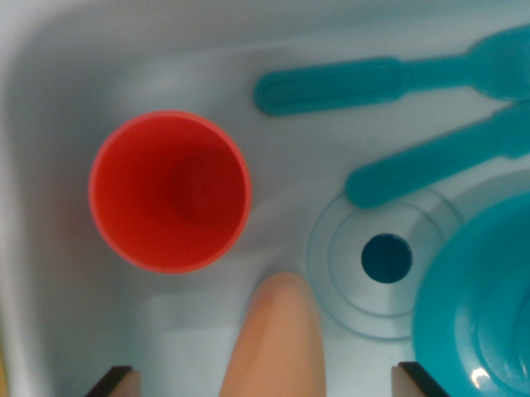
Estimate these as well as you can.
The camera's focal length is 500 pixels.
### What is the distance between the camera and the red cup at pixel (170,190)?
Approximately 0.176 meters.

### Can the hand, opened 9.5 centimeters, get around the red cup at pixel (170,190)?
Yes.

